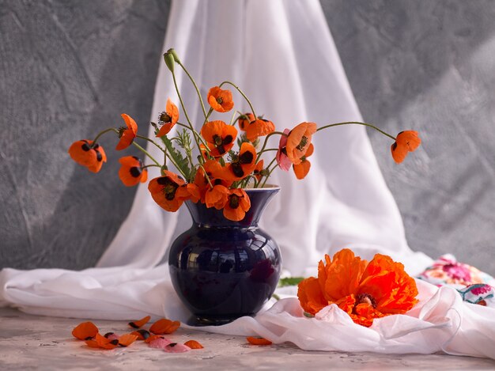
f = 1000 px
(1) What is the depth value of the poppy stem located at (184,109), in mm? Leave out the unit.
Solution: 1152
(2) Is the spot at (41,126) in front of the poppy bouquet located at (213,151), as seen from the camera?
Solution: No
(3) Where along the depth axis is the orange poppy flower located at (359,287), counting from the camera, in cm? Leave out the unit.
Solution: 115
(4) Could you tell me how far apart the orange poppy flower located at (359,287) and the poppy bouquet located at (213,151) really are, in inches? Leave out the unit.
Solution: 9
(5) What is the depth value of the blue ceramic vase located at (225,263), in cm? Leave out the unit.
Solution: 118
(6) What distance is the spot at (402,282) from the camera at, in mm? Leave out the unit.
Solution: 1146
